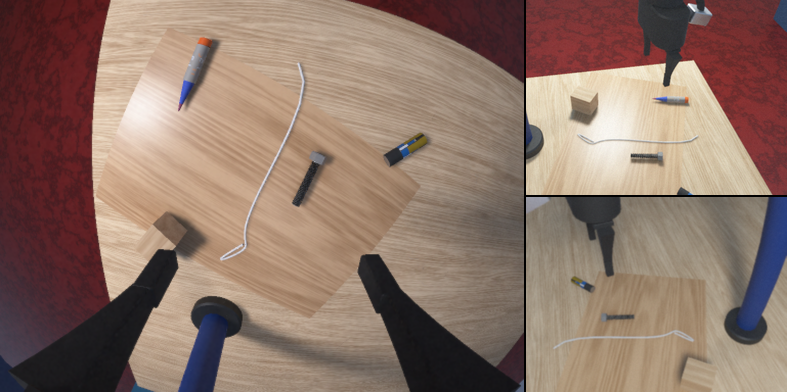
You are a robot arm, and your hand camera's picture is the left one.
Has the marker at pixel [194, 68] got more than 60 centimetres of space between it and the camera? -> nope
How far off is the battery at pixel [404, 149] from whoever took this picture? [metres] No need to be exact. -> 0.29 metres
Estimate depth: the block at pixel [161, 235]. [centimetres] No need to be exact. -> 32 centimetres
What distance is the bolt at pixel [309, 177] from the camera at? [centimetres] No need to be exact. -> 32 centimetres
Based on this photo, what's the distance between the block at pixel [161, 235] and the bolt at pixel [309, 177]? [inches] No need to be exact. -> 8 inches
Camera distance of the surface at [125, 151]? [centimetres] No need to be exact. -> 33 centimetres
